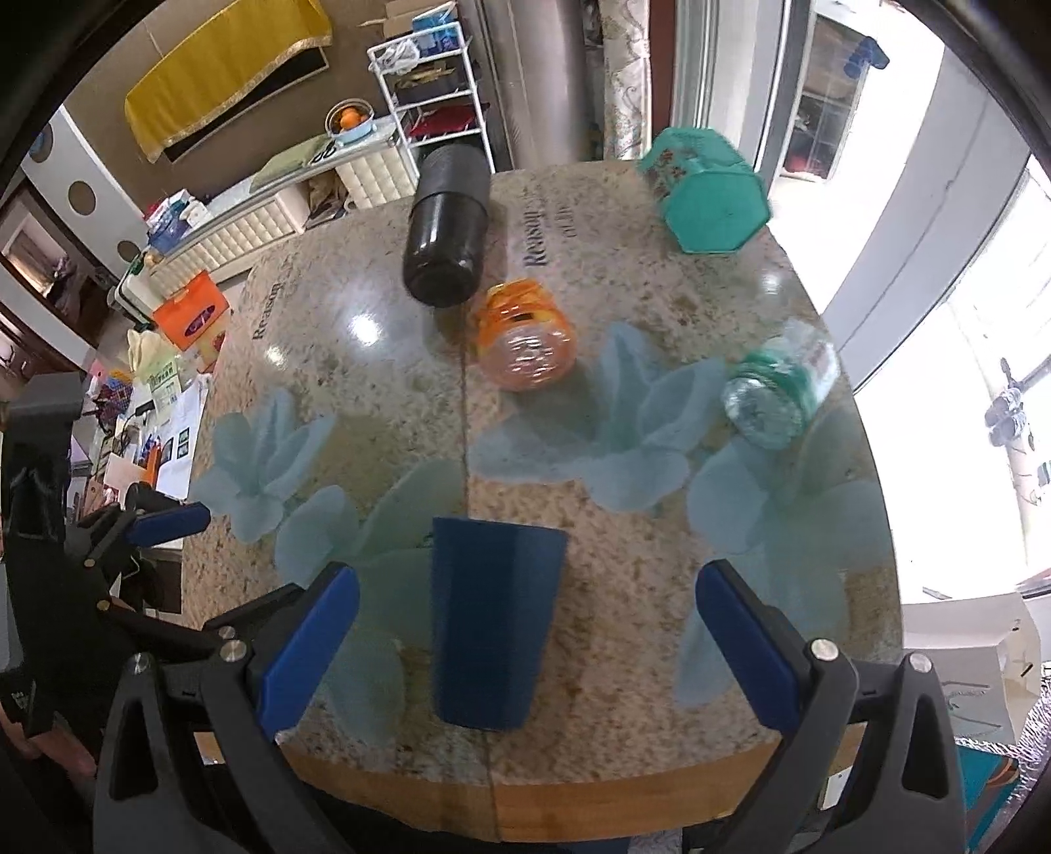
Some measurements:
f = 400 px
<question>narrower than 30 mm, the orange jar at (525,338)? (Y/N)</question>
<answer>N.</answer>
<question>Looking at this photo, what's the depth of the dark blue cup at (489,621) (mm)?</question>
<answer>187 mm.</answer>
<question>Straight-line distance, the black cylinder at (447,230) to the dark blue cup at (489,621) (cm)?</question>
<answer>28.6 cm.</answer>
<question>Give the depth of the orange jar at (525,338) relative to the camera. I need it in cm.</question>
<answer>24.6 cm.</answer>
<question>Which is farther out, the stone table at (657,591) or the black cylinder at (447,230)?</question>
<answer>The black cylinder.</answer>
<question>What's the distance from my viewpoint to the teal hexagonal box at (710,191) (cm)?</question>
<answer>25.9 cm.</answer>
